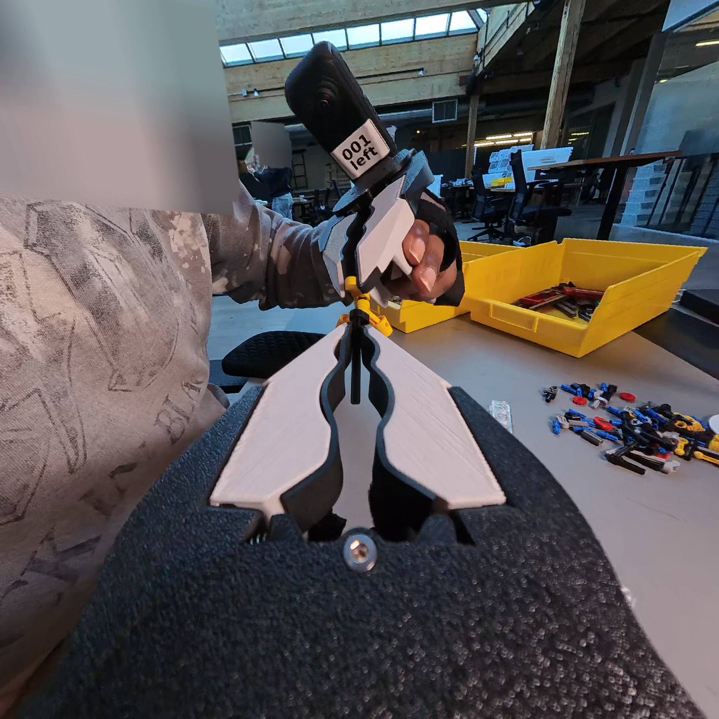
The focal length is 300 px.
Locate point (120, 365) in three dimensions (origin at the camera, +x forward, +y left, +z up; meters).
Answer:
(0.210, 0.166, -0.004)

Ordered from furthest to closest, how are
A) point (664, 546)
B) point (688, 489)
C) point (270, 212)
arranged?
point (270, 212) → point (688, 489) → point (664, 546)

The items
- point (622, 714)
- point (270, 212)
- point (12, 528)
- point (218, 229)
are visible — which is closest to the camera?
point (622, 714)

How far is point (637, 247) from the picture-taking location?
0.53m

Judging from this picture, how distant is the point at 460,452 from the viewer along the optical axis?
75mm

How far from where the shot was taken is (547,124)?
443.8 centimetres

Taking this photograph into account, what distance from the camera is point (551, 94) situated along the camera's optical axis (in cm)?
427.6

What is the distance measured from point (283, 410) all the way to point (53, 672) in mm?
239

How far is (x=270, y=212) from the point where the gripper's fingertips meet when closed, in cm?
35.9

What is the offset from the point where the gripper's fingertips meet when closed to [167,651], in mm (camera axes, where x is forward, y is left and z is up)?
(-111, 26, -54)

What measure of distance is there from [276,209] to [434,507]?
4.92m

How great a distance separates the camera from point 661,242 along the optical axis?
383.2 cm

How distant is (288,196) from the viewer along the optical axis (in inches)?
174.18

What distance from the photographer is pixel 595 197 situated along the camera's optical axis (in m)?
4.82

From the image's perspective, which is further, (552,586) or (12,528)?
(12,528)

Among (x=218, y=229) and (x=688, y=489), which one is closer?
(x=688, y=489)

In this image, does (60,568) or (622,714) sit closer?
(622,714)

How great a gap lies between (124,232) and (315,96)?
166 millimetres

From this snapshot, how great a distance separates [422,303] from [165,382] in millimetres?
388

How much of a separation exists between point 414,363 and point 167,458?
0.765ft

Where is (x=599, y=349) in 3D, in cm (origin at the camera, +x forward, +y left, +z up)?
(42.4, -33.7, 1.3)

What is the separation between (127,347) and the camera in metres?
0.21

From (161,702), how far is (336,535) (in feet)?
0.69

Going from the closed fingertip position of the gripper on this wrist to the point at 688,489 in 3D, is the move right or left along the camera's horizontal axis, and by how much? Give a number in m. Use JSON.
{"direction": "right", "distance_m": 0.254}

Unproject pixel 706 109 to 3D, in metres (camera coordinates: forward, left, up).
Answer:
(3.622, -4.165, 3.001)

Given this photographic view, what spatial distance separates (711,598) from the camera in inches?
6.86

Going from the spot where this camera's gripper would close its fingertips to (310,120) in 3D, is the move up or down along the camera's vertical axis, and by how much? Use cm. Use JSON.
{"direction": "up", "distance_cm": 15.8}
